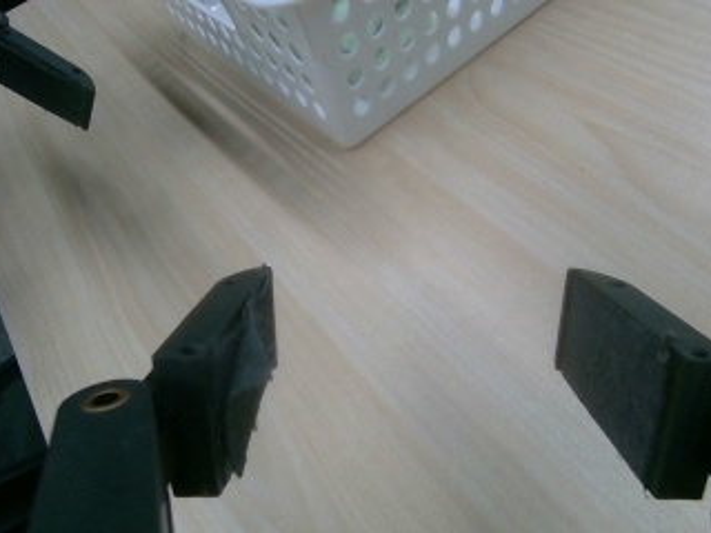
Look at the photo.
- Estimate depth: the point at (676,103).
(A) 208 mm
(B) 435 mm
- (A)
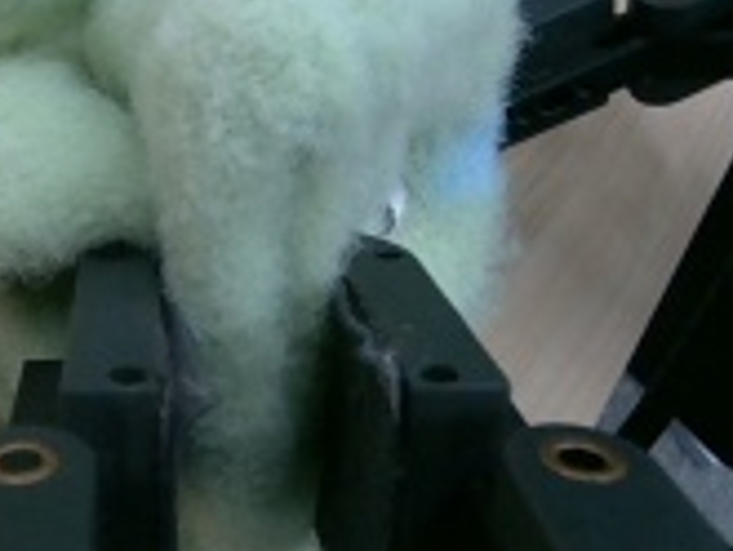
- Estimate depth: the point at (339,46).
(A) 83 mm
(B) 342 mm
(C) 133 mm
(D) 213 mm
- (A)
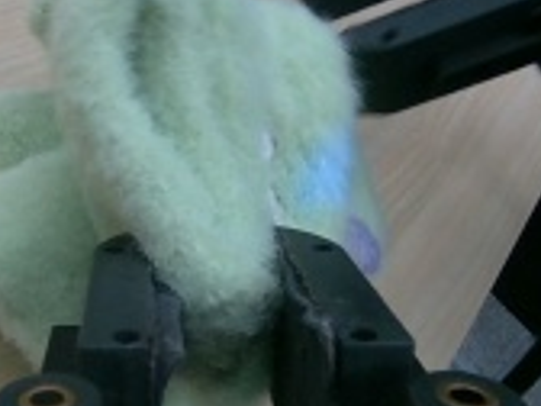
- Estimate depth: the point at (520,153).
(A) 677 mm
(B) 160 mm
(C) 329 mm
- (C)
